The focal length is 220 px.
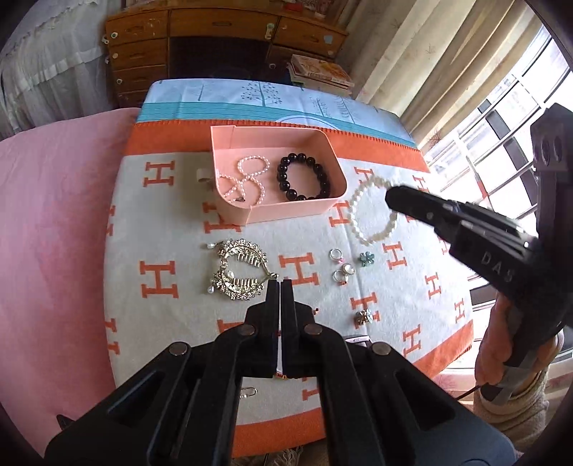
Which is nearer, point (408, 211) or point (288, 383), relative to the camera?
point (408, 211)

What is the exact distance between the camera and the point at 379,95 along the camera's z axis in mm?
668

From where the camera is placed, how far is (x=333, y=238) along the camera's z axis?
312 mm

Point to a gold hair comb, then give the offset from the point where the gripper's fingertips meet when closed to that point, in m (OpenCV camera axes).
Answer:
(238,274), offset (-0.051, 0.025, 0.126)

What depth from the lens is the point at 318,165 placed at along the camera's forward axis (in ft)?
1.117

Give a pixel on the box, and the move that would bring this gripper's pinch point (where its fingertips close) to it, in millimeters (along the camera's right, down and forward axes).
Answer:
(286,211), offset (7, -52, 148)

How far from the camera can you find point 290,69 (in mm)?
782

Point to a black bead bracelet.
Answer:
(304,176)

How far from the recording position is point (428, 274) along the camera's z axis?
1.115ft

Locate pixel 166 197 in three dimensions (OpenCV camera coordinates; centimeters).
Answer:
(-15.4, -3.7, 26.8)

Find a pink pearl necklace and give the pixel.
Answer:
(248, 176)

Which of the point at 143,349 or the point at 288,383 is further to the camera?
the point at 288,383

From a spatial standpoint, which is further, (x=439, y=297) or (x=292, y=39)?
(x=292, y=39)

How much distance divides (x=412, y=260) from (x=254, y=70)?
1199mm

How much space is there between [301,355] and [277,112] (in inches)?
16.61

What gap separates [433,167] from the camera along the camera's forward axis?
0.705 metres

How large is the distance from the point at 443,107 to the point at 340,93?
49.8cm

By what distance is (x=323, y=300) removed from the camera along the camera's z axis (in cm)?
27.1

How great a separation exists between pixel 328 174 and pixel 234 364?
0.314 m

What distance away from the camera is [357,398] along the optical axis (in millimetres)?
42

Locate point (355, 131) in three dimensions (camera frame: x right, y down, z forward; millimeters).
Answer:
(163, -207, 437)
